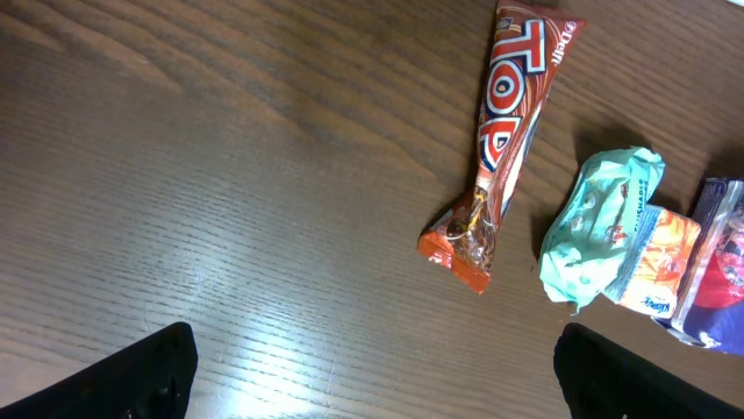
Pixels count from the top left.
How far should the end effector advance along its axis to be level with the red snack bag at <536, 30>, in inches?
6.3 inches ahead.
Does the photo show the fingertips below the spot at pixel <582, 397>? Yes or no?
No.
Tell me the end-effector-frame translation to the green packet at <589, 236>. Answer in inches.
It's 5.4 inches right, 1.9 inches down and 5.4 inches forward in the gripper's frame.
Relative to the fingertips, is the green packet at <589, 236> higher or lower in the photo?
In the photo, the green packet at <589, 236> appears higher than the fingertips.
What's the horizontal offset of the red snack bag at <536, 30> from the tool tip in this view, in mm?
Probably 90 millimeters right.
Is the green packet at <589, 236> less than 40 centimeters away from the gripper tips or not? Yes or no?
yes
